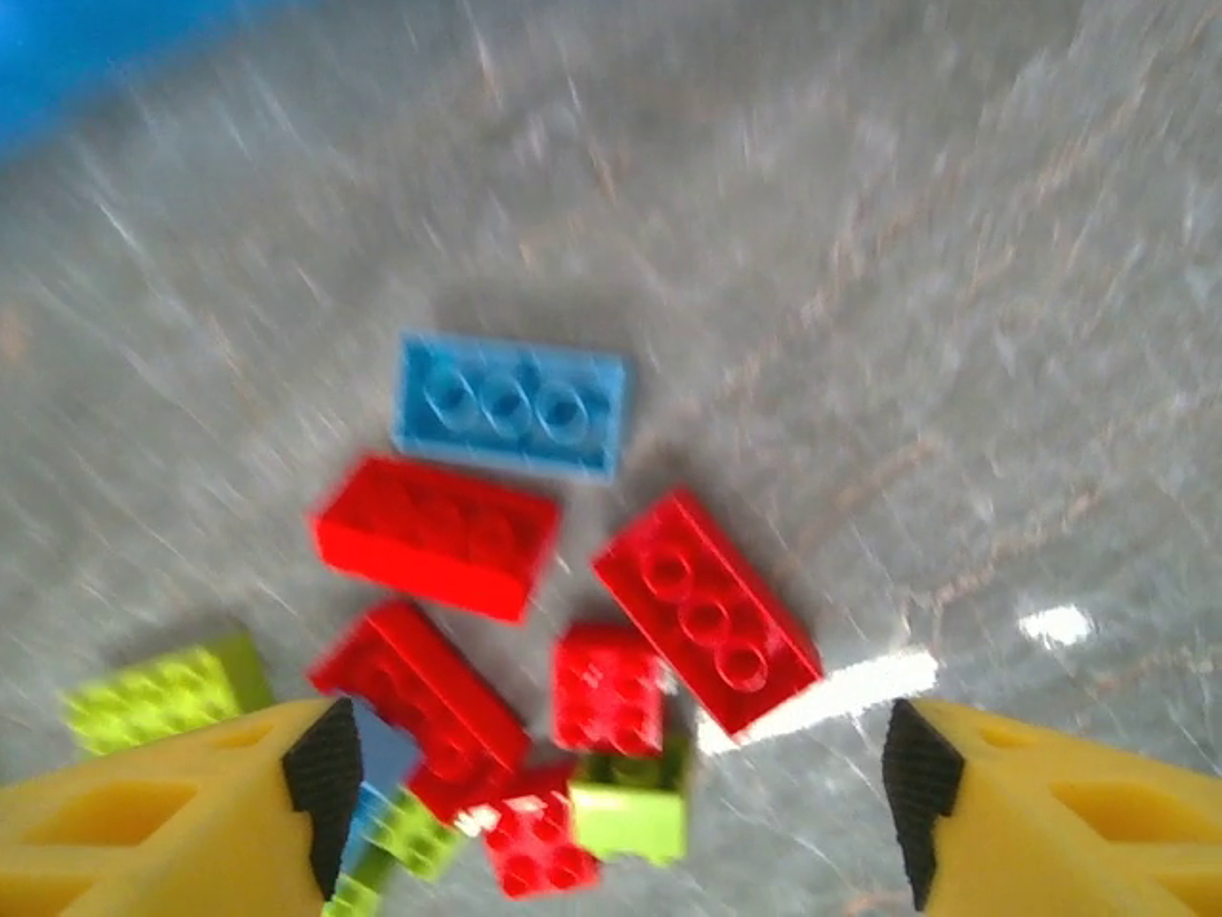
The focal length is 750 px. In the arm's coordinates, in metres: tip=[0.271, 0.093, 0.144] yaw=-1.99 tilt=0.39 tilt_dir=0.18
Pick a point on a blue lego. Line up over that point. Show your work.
Blue lego: at (510, 405)
Where the gripper would land: (716, 529)
Gap right in the image: about -0.057 m
Gap up in the image: about 0.033 m
Image right, in the arm's axes = (cos(yaw), sin(yaw)) = (cos(-1.99), sin(-1.99)) = (-0.407, -0.913)
Image up, in the arm's axes = (-sin(yaw), cos(yaw)) = (0.913, -0.407)
Move = gap right * image right + gap up * image up = -0.057 * (-0.407, -0.913) + 0.033 * (0.913, -0.407) = (0.053, 0.039) m
New position = tip + move = (0.271, 0.093) + (0.053, 0.039) = (0.324, 0.132) m
Distance to move = sqrt(0.053^2 + 0.039^2) = 0.066 m
Lined up before moving (within 0.02 m)? 0.066 >= 0.02, so no
